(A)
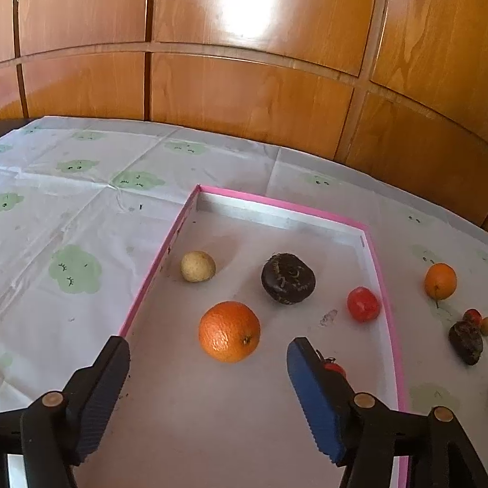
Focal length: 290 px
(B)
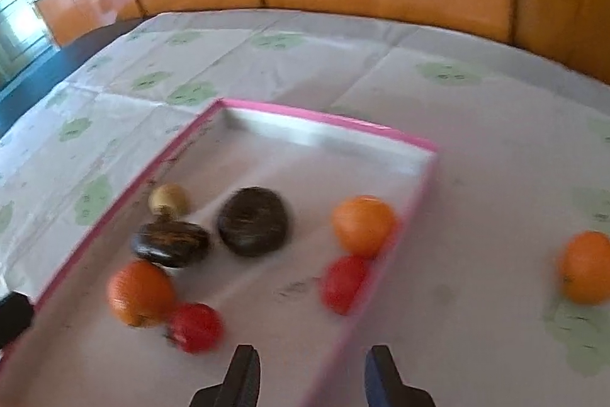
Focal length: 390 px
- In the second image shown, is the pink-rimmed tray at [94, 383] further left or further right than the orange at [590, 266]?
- Left.
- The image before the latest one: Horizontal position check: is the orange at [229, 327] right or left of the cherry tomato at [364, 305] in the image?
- Left.
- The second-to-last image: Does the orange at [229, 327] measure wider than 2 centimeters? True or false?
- True.
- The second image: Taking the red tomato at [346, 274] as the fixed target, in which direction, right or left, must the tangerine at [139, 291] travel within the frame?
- Right.
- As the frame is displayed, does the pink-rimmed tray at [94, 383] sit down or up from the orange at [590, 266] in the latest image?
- Down.
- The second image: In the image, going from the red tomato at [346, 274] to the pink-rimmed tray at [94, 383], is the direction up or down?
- Down.
